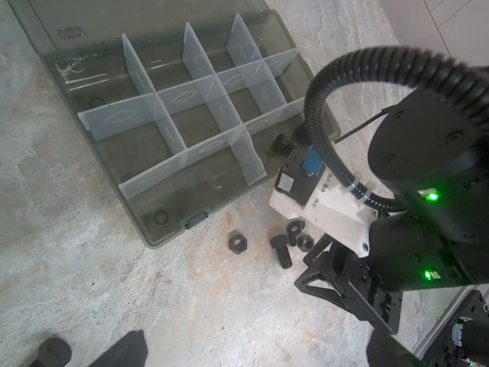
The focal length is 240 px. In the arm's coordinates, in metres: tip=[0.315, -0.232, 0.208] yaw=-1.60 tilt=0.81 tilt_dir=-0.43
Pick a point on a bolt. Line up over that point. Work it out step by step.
Bolt: pixel (279, 242)
Where the gripper would land: (187, 299)
Offset right in the image ≈ 0.112 m
Offset up in the image ≈ 0.063 m
Image right, in the arm's axes = (cos(yaw), sin(yaw)) = (cos(-1.60), sin(-1.60)) = (-0.029, -1.000)
Image up, in the arm's axes = (-sin(yaw), cos(yaw)) = (1.000, -0.029)
Move = offset right × image right + offset up × image up = 0.112 × (-0.029, -1.000) + 0.063 × (1.000, -0.029) = (0.060, -0.114) m
New position = tip + move = (0.315, -0.232) + (0.060, -0.114) = (0.375, -0.346) m
Length of the move = √(0.060² + (-0.114)²) = 0.129 m
Lined up before moving (within 0.02 m)? 0.129 ≥ 0.02, so no
